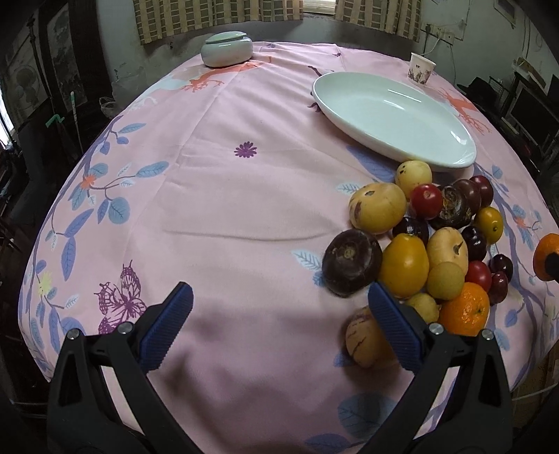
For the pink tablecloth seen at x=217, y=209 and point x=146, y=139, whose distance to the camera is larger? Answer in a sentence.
In this photo, of the pink tablecloth seen at x=217, y=209 and point x=146, y=139, the more distant one is point x=146, y=139.
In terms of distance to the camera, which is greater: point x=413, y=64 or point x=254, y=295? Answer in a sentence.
Between point x=413, y=64 and point x=254, y=295, the more distant from the lens is point x=413, y=64.
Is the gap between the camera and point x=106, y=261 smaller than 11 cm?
No.
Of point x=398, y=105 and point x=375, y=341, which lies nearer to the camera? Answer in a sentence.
The nearer to the camera, of point x=398, y=105 and point x=375, y=341, is point x=375, y=341.
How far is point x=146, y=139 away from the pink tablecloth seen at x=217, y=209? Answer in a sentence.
The 3D distance between point x=146, y=139 and the pink tablecloth seen at x=217, y=209 comes to 18 cm.
